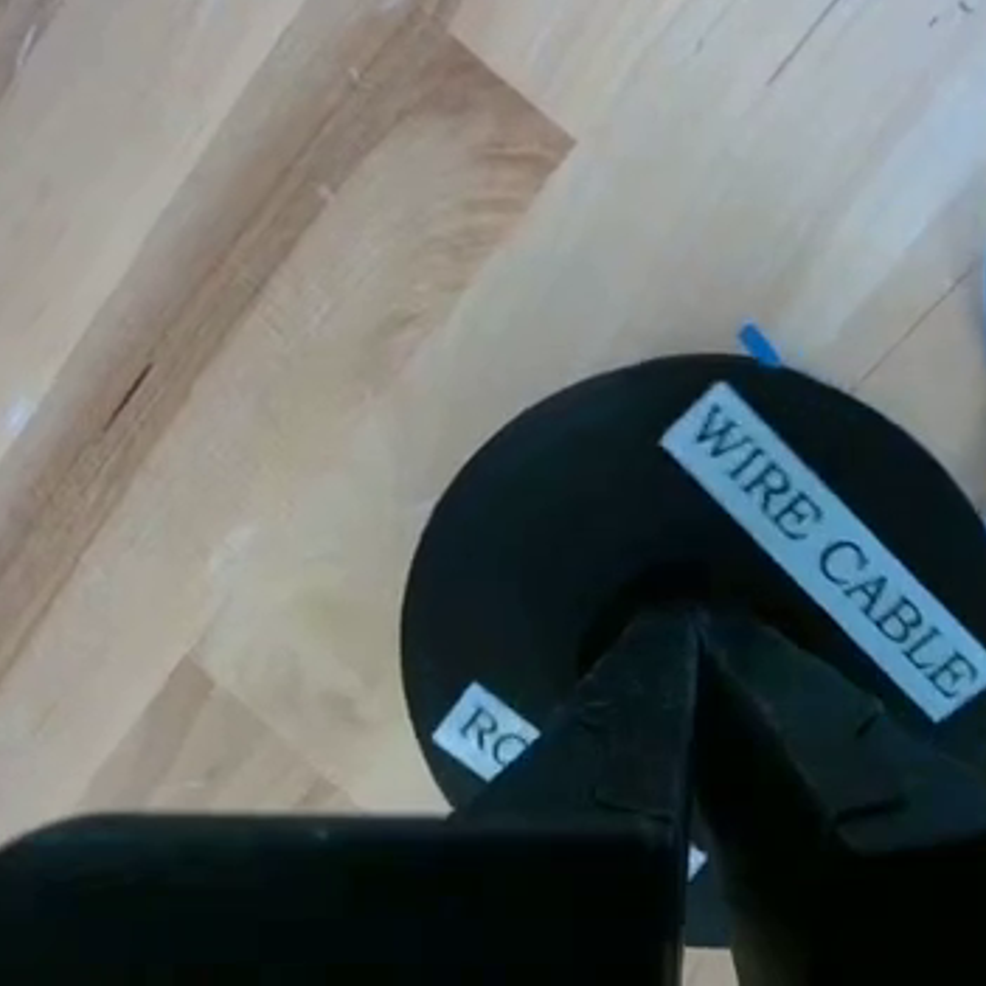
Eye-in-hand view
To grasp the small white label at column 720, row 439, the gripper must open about 11 mm.
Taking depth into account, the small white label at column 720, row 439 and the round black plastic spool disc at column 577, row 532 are 22 mm apart.
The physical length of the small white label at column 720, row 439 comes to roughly 51 mm.
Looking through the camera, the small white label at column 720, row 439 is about 117 mm away.
